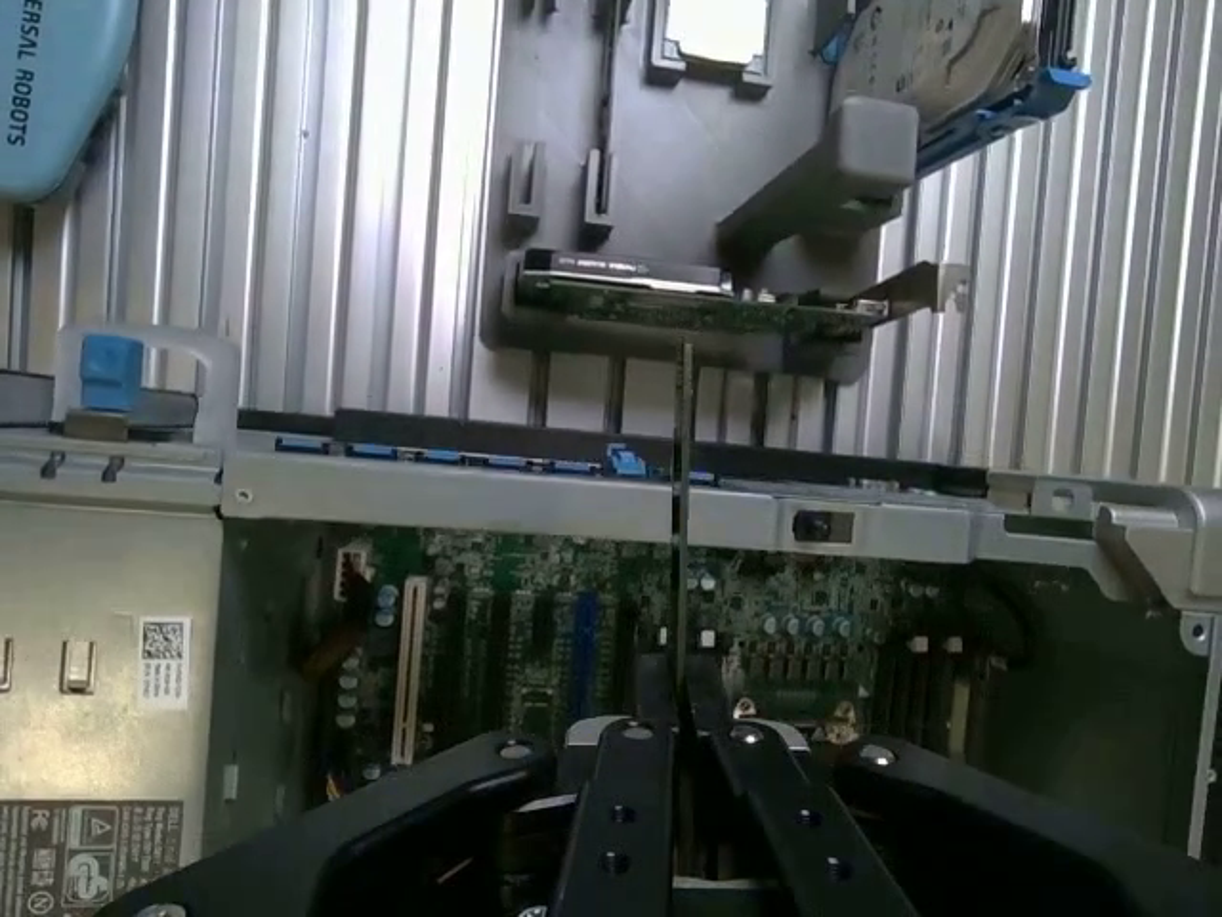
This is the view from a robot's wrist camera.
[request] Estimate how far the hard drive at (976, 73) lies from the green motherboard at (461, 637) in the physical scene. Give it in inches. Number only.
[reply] 12.6
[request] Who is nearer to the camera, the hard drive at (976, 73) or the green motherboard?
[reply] hard drive
